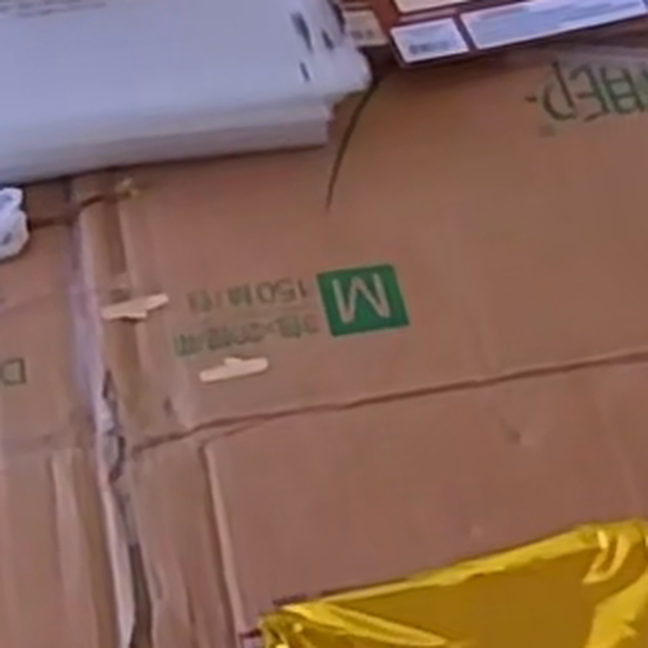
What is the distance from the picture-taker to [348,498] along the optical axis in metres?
0.51

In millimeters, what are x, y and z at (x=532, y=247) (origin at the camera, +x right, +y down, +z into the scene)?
(91, -33, 579)

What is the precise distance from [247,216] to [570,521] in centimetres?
19.3

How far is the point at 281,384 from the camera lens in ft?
1.77

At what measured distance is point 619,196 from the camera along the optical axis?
60.0 centimetres

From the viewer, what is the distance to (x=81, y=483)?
511 millimetres

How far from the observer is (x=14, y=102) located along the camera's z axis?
59.6 cm

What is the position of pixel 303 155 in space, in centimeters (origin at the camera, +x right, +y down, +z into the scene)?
(-0.9, -7.5, 60.1)

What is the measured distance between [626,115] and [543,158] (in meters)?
0.05

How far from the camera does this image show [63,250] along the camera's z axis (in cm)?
57.2

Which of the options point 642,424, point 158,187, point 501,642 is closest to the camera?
point 501,642

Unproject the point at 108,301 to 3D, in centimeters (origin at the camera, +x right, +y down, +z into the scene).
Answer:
(-8.9, -0.9, 55.7)

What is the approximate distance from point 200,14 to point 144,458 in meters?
0.22

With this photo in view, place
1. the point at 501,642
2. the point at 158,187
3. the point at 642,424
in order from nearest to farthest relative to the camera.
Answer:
the point at 501,642, the point at 642,424, the point at 158,187

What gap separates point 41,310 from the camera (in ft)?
1.82

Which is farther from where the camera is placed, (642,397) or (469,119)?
(469,119)

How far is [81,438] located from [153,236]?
10.1cm

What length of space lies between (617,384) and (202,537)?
0.18 meters

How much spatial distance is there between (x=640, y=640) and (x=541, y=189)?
212 millimetres

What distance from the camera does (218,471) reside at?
1.690 feet

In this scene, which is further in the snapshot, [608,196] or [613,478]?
[608,196]

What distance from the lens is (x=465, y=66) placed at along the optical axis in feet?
2.09

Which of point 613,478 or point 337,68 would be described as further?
point 337,68
